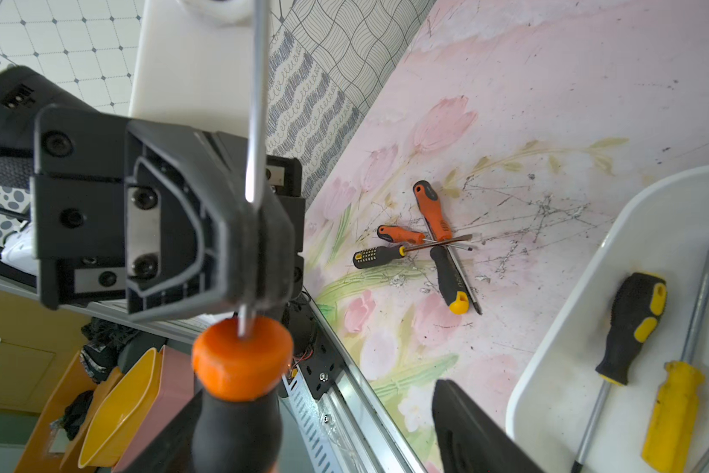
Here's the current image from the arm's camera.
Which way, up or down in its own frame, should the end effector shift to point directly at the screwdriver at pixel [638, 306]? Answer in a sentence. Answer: Move down.
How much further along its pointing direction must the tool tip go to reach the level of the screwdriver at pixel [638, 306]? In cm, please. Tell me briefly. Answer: 11.1 cm from the fingertips.
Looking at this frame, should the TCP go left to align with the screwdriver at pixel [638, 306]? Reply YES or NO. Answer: NO
